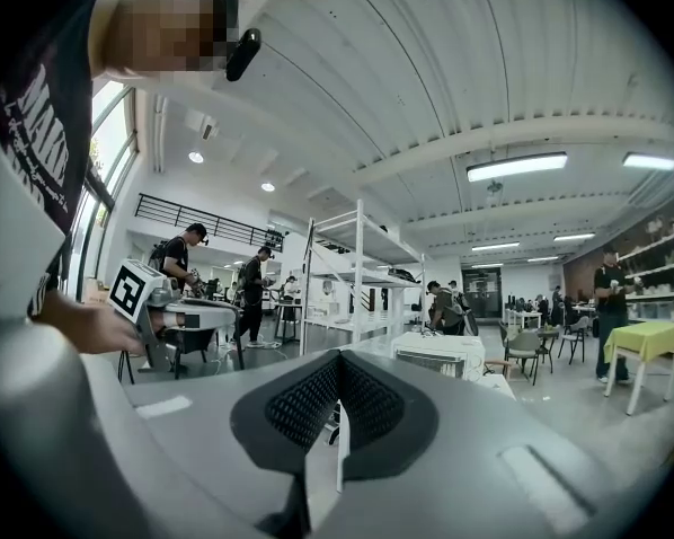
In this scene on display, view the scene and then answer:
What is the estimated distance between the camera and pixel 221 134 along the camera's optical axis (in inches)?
128.51

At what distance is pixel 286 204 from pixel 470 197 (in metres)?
6.358

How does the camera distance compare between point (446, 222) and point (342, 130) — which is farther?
point (446, 222)

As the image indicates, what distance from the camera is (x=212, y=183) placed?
5.167 meters

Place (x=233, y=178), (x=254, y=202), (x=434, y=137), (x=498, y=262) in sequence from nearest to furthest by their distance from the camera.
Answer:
(x=434, y=137), (x=498, y=262), (x=233, y=178), (x=254, y=202)

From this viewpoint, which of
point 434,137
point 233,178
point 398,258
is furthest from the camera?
point 233,178

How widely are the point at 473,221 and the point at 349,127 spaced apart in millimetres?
2946

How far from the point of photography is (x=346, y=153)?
184.6cm

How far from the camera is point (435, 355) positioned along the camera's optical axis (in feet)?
2.001

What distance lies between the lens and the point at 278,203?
6.859 metres

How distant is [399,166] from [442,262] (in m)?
4.784

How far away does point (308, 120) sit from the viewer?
1379mm

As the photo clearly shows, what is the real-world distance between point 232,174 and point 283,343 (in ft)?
19.924

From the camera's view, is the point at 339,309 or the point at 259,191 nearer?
the point at 339,309

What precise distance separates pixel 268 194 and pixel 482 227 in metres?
7.762

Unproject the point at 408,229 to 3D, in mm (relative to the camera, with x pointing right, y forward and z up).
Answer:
(1632, 3640, 918)

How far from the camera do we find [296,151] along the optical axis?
1606 millimetres

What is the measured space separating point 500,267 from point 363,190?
218.45 inches

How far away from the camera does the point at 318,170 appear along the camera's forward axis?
1909 mm

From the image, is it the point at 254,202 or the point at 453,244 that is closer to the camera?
the point at 453,244

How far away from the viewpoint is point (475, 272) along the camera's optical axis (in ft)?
16.089

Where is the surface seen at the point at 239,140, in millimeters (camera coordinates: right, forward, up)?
(-2603, 3509, 3379)

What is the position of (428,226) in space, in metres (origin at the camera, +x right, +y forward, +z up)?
(1.986, 3.337, 0.944)
